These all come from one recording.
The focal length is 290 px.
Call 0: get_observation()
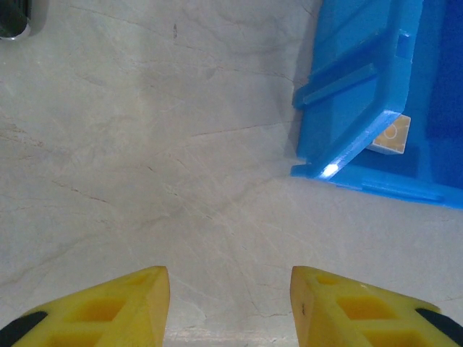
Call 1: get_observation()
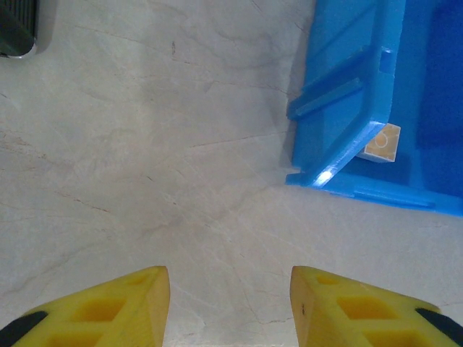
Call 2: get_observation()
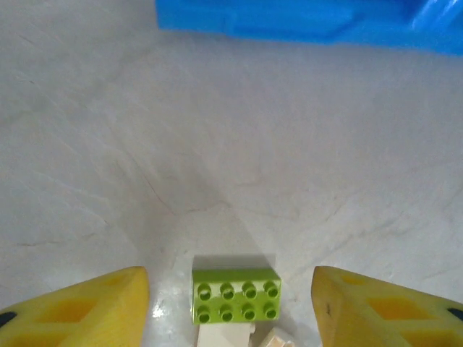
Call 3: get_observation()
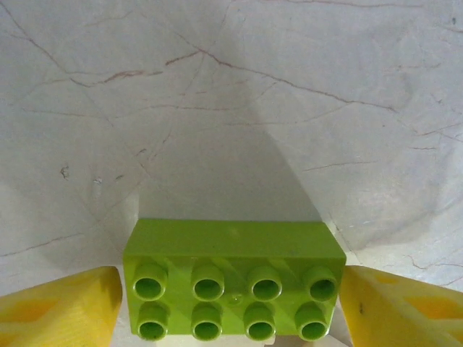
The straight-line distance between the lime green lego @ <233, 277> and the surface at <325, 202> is 40 millimetres.
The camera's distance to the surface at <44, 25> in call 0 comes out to 197 millimetres.
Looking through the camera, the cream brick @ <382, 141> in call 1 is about 243 millimetres away.
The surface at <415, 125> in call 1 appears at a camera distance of 278 millimetres.
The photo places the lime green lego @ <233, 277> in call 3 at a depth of 82 millimetres.
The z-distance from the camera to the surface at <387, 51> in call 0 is 135 millimetres.
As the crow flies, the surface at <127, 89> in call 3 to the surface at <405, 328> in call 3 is 89 millimetres.
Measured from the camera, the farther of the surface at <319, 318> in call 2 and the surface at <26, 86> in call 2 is the surface at <26, 86> in call 2.
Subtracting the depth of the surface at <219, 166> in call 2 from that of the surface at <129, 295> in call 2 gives -129 millimetres.
